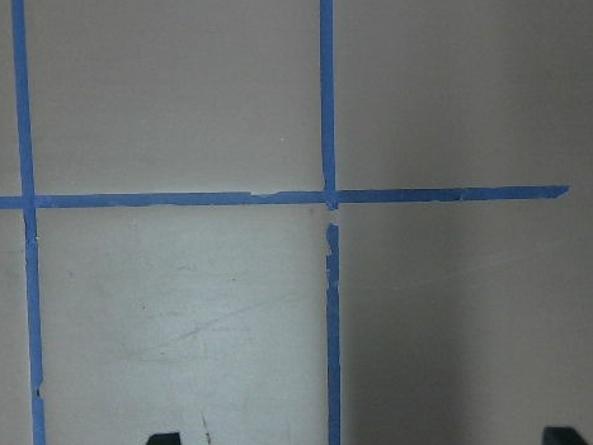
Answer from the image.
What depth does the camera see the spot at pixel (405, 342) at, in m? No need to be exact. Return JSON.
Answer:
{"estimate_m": 0.47}
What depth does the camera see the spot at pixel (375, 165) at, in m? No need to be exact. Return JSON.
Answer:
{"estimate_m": 0.46}
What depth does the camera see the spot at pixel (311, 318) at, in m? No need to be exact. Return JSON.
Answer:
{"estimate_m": 0.47}
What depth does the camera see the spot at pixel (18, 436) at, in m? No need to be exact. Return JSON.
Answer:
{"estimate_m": 0.48}
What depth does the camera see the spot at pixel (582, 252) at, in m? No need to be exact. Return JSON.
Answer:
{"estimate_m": 0.46}
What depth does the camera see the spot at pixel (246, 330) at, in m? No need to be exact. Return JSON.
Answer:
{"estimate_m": 0.47}
